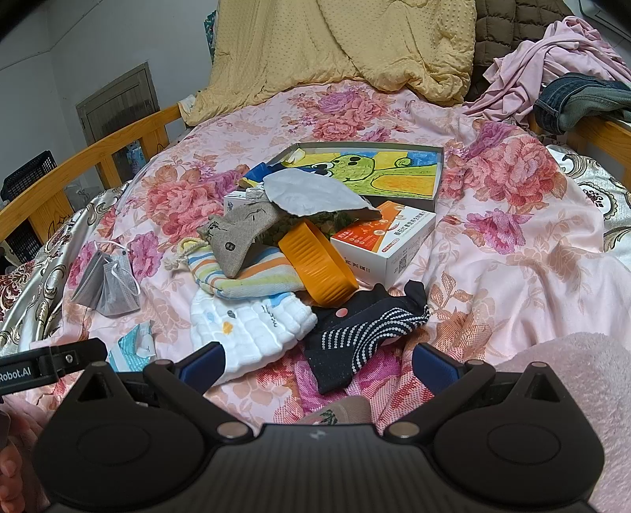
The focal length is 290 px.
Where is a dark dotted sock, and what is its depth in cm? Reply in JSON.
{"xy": [340, 344], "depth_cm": 24.4}
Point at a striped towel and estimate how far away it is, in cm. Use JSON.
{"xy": [270, 275], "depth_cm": 29.1}
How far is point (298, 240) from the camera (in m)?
0.313
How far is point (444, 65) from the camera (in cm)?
67.5
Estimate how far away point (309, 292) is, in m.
0.294
